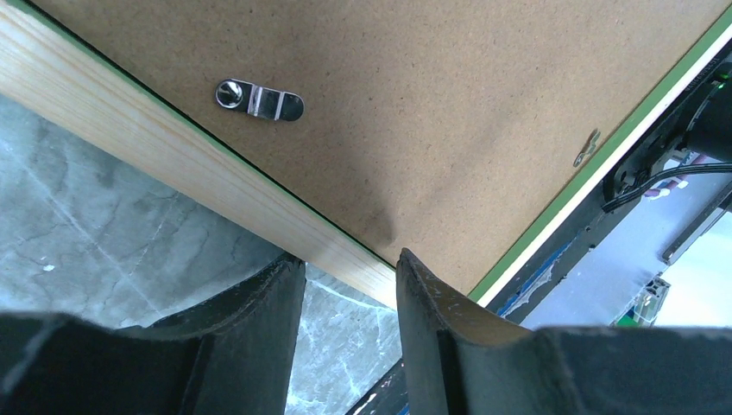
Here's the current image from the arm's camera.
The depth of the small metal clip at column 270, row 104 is 9.9 cm.
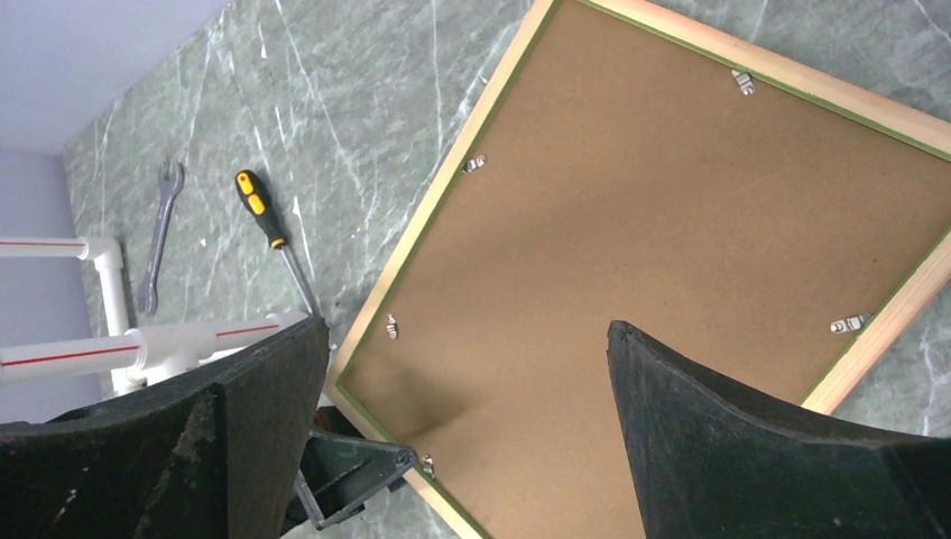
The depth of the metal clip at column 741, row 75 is 33.4 cm.
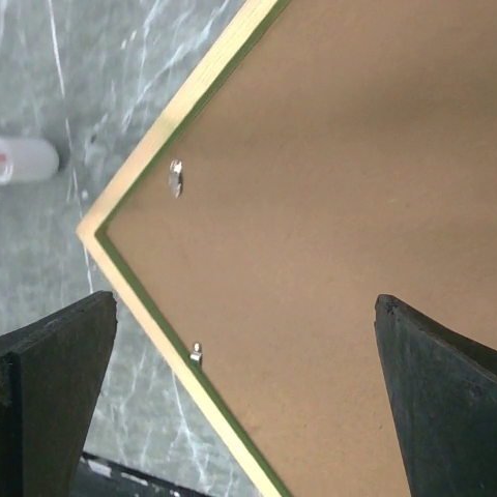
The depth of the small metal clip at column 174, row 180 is 30.6 cm.
